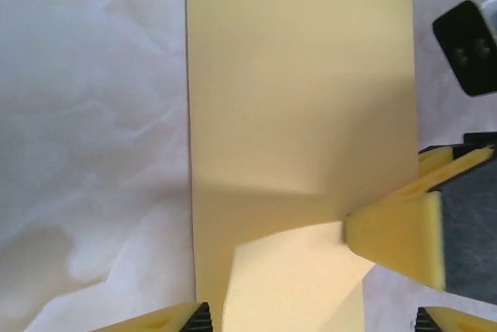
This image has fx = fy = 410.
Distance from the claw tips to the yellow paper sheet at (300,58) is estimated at 116 mm.
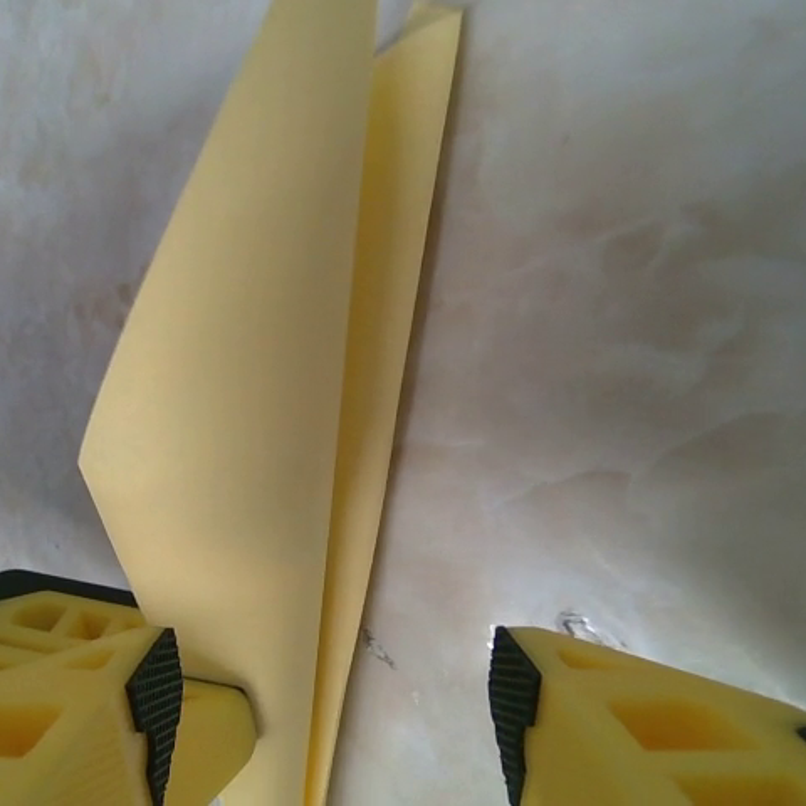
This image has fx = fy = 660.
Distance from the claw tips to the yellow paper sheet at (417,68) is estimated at 112 mm.
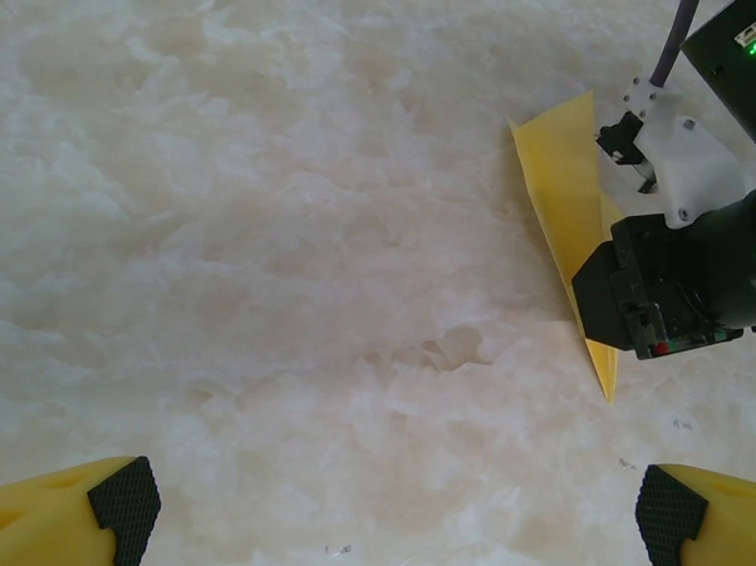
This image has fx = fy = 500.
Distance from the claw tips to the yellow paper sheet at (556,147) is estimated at 303 mm.
